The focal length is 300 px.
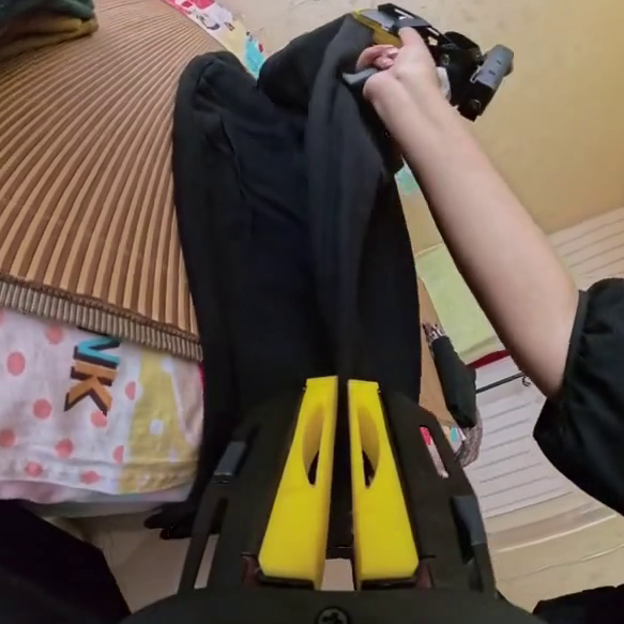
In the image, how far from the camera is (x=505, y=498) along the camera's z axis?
1.828m

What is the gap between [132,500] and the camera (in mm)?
154

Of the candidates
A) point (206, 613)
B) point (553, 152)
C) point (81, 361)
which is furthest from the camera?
point (553, 152)

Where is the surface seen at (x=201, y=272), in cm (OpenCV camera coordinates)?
(-8.1, -3.2, 22.1)

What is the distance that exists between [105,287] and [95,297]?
0.041 feet

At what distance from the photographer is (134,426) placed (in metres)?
0.152

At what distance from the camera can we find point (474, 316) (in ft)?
6.877

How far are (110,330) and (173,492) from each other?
0.408 feet

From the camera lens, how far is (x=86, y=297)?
0.457 ft

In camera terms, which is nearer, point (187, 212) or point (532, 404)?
point (187, 212)

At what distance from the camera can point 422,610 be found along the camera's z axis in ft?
0.109

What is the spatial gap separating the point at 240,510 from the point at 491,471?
2755mm

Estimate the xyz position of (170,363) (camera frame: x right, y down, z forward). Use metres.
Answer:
(-0.089, 0.028, 0.178)

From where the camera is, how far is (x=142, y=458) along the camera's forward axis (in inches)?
6.06

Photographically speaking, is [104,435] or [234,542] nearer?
[234,542]

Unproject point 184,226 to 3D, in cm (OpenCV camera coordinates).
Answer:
(-10.2, -7.2, 23.4)

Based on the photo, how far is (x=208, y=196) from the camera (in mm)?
270

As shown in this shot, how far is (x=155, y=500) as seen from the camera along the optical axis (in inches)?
6.73

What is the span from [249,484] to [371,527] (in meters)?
0.035

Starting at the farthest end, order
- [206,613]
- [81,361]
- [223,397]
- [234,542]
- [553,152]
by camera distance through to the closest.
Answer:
[553,152] > [223,397] > [81,361] > [234,542] > [206,613]

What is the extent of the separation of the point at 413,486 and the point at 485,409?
266.8 cm

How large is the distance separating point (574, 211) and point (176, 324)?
331.7 cm

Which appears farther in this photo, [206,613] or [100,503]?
[100,503]
